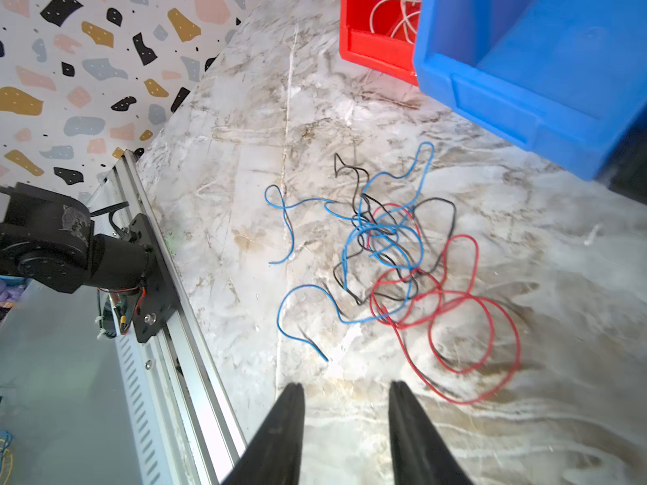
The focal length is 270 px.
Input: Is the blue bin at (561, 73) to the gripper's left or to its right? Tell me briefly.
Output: The blue bin at (561, 73) lies to the gripper's right.
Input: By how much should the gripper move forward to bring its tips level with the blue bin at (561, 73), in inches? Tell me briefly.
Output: To be level with the blue bin at (561, 73), the gripper must still advance 7.8 in.
